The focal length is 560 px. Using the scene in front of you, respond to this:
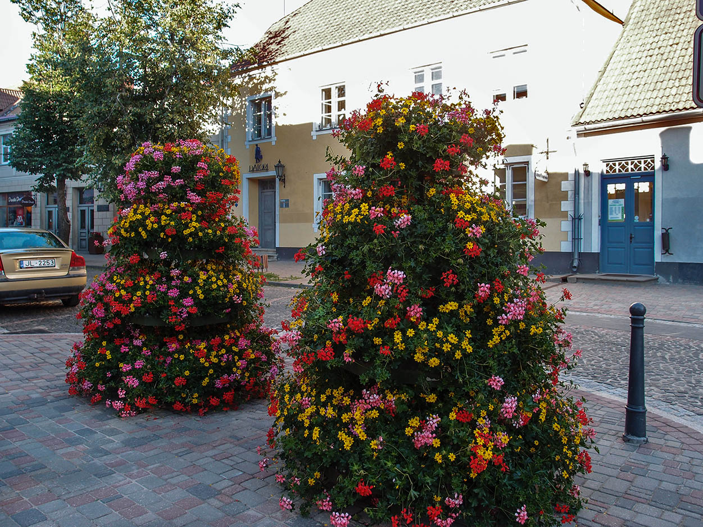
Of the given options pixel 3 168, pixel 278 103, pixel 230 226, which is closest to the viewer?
pixel 230 226

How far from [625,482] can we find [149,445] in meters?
3.14

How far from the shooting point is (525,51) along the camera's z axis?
16.2 meters

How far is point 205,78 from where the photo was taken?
19.4m

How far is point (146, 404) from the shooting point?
4.52 metres

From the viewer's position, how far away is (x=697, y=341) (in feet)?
25.0

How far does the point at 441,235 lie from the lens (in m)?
2.88

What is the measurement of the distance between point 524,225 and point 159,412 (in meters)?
3.31

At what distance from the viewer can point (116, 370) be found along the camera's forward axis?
4719 mm

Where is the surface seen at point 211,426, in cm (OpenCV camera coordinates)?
(-109, 126, 436)

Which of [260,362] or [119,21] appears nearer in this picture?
[260,362]

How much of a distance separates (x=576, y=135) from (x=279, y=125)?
1116cm

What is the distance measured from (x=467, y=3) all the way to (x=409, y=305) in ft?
55.8

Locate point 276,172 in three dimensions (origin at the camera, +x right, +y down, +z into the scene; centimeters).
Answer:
(-285, -346, 2142)

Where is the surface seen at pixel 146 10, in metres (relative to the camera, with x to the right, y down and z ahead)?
(-6.59, -8.15, 18.09)

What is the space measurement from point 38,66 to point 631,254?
21904mm

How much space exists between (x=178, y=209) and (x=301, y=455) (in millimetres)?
2471

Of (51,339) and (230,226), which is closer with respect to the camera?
(230,226)

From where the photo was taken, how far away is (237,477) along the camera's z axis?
11.4ft

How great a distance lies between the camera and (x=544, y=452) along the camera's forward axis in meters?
2.92

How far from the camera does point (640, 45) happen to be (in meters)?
15.7

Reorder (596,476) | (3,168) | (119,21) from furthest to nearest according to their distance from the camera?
(3,168) → (119,21) → (596,476)

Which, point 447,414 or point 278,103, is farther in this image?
point 278,103
